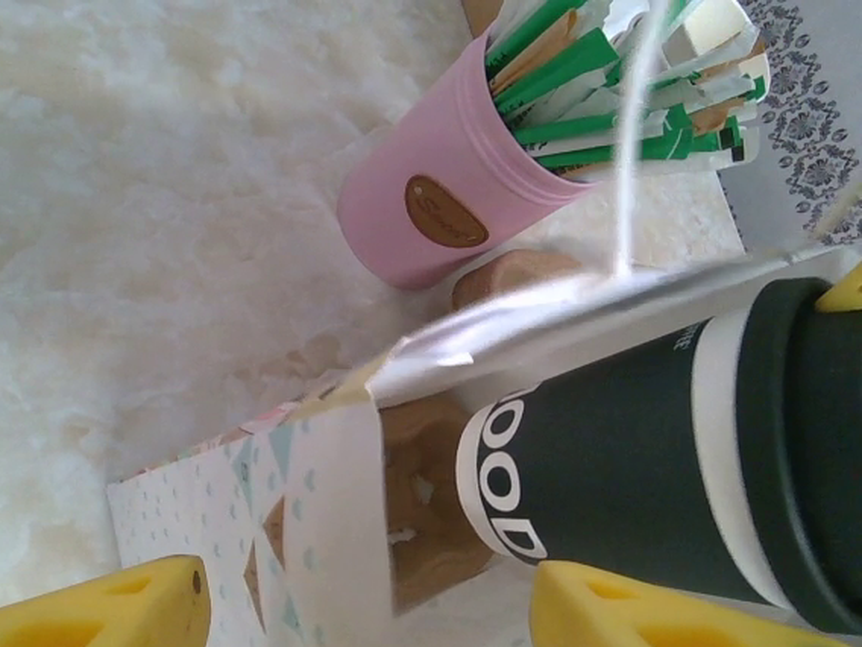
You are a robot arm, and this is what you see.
Prompt: If I nudge the white strip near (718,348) away from the pink cup, which way does it travel in the photo, left or right?
Response: Right

Prompt: What sign is the white strip's horizontal offset from centre if leftward counts as positive, positive or negative?
Response: Negative

Prompt: In the camera's view, should the gripper head left or right to get from the pink cup to the black lid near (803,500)?
Response: Right

Prompt: A rangefinder aimed at the white strip accidentally measured the pink cup instead. Is the resulting reading for the white strip too low or too high?
Response: Too high

Prompt: Do you agree or disagree: the gripper isn't to the right of the black lid in the wrist camera image.
Response: Agree

